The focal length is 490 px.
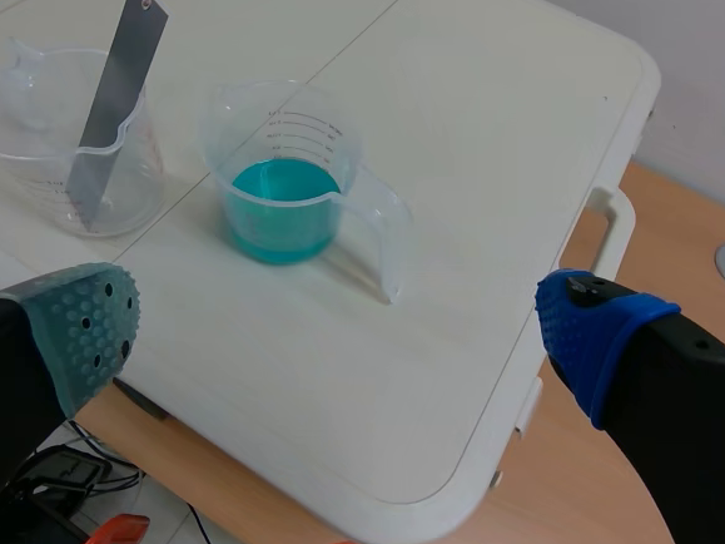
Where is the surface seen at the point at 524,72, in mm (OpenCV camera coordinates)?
(161, -199, 478)

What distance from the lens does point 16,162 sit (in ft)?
0.878

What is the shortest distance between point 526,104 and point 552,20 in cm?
14.4

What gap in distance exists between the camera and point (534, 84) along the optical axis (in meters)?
0.471

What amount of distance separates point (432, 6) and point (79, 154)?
39.9 centimetres

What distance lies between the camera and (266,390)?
0.996ft

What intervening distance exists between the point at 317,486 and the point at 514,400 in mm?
137

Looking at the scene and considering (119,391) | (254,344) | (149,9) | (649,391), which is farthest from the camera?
(119,391)

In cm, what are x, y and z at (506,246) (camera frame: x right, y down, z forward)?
(11.2, -2.0, 37.6)

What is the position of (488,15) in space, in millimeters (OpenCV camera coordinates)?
(135, -274, 515)

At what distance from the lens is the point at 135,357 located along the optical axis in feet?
0.998

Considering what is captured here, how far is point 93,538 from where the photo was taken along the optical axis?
41.6 cm

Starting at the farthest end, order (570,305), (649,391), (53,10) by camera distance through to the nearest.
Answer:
(53,10), (570,305), (649,391)

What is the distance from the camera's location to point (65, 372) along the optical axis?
0.094 metres

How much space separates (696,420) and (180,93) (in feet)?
1.421

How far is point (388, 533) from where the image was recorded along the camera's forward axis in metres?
0.272

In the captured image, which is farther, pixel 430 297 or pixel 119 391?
pixel 119 391

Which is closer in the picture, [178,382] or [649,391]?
[649,391]

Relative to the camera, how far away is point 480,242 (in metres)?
0.375

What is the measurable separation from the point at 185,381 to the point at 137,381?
0.028m

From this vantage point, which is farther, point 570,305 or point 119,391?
point 119,391

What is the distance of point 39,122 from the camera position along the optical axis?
315mm

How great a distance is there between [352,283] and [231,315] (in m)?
0.084
